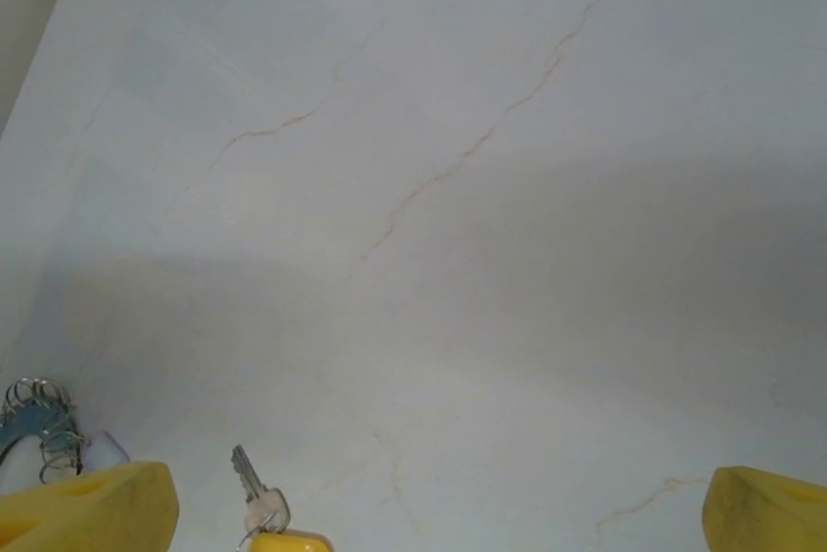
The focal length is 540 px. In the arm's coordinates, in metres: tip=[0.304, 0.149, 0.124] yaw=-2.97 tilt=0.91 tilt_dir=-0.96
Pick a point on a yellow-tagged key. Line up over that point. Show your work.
Yellow-tagged key: pixel (279, 544)
Going straight down, the gripper lands at: (590, 487)
Gap right in the image: about -0.141 m
Gap up in the image: about -0.026 m
Image right, in the arm's axes = (cos(yaw), sin(yaw)) = (cos(-2.97), sin(-2.97)) = (-0.985, -0.171)
Image up, in the arm's axes = (-sin(yaw), cos(yaw)) = (0.171, -0.985)
Move = gap right * image right + gap up * image up = -0.141 * (-0.985, -0.171) + (-0.026) * (0.171, -0.985) = (0.134, 0.050) m
New position = tip + move = (0.304, 0.149) + (0.134, 0.050) = (0.438, 0.199) m
Distance to move = sqrt(0.134^2 + 0.050^2) = 0.143 m
Lined up already (within 0.02 m)? 0.143 >= 0.02, so no
